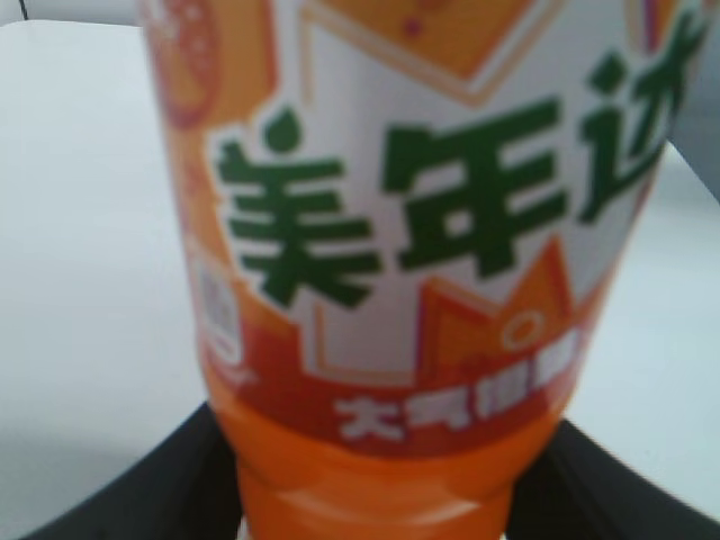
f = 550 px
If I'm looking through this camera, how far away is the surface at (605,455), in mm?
I'd say 86 mm.
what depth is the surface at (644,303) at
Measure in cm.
26.5 cm, roughly.
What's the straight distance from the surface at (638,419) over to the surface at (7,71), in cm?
It comes to 50.7 cm.
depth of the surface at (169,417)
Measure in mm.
The depth is 204 mm.
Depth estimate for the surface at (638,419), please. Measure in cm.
Around 21.4 cm.
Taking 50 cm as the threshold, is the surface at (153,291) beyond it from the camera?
no
